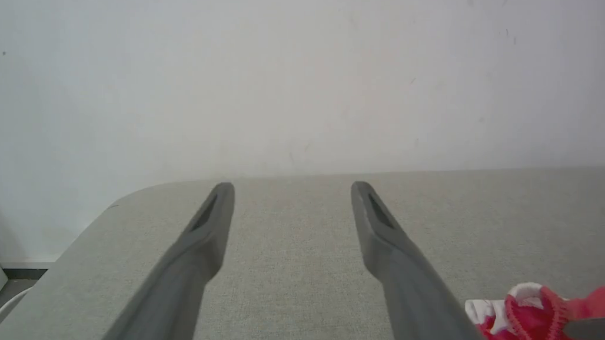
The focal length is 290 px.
Operator: Please tell me whether the spot at pixel column 590, row 223 or the spot at pixel column 59, row 82 is farther from the camera. Reply in plain English.
Robot: I'd go with the spot at pixel column 59, row 82.
Operator: what is distance of the spot at pixel column 368, row 326 to the camera
Reply in plain English.
Robot: That's 23.2 cm.
Operator: The spot at pixel column 59, row 82 to the spot at pixel column 590, row 223, how far? Reply in plain English.
Robot: My estimate is 85.6 cm.
Operator: Depth of the spot at pixel column 209, row 169 from the viewer? Reply in plain English.
Robot: Close to 63.5 cm.
Operator: camera to the spot at pixel column 551, row 174 distance pls
Reply in plain English.
Robot: Its depth is about 43.6 cm.
Operator: Tell me the distance from the camera to the spot at pixel column 78, row 27. Reply in plain English.
Robot: Estimated at 48.1 cm.
